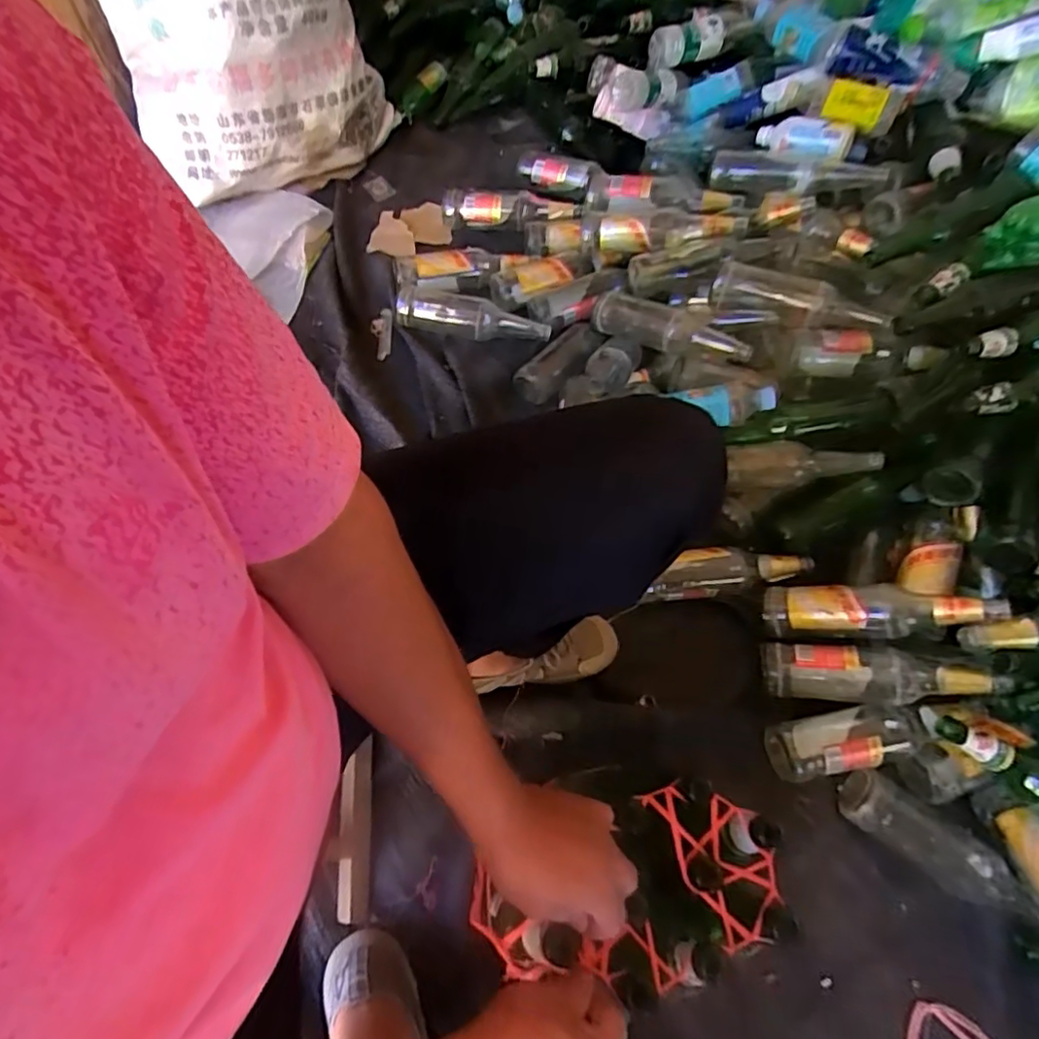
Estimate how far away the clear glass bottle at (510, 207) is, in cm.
113.9
